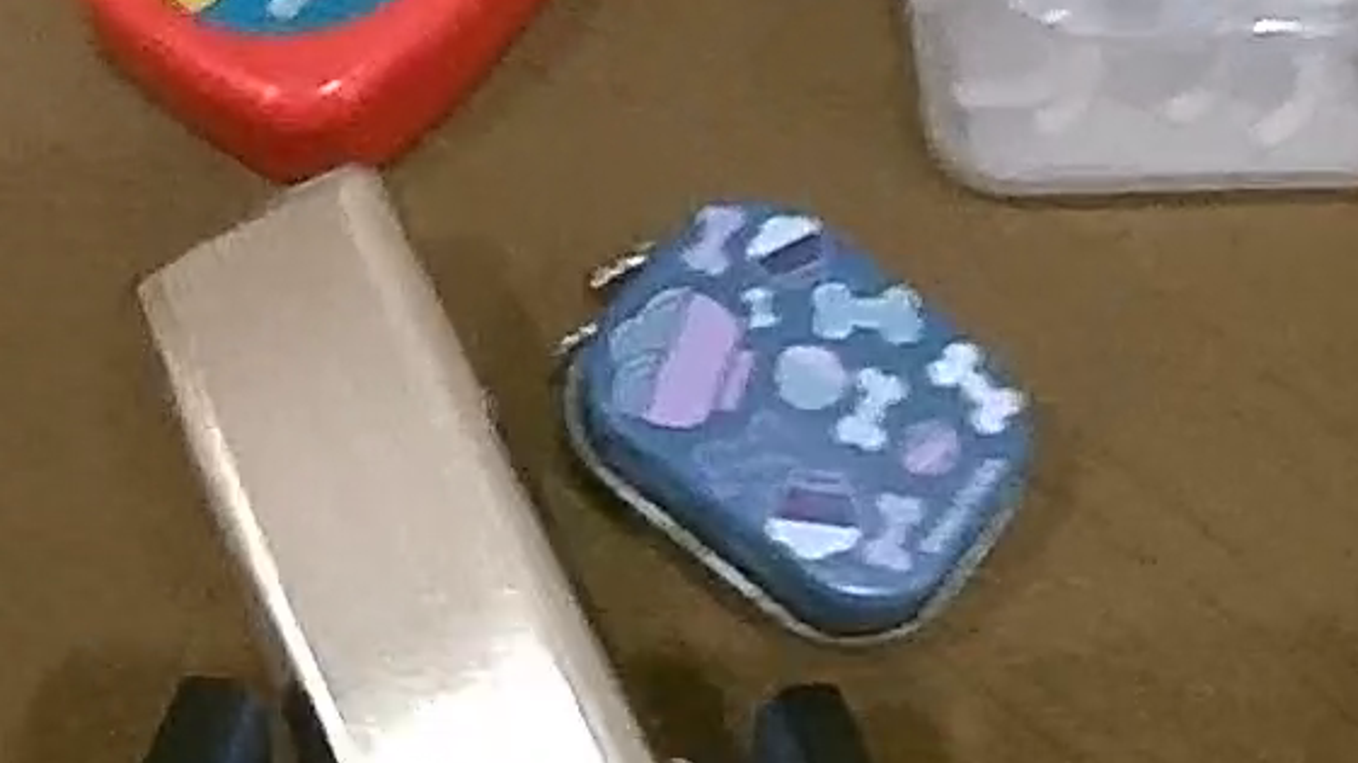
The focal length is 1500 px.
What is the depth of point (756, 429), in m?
0.127
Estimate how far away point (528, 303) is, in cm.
15.8
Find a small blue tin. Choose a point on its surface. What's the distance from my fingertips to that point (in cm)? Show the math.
Where the fingertips would meet: at (523, 715), depth ≈ 12.9 cm
Small blue tin: at (778, 400), depth ≈ 12.7 cm
Forward = object depth - fingertip depth = 12.7 - 12.9 = -0.2 cm
Right of the fingertips ≈ 2.2 cm
Down from the fingertips ≈ -2.8 cm
Total distance = √(forward² + right² + down²) = √((-0.2)² + 2.2² + (-2.8)²) = 3.6 cm
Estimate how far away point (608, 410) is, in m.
0.130
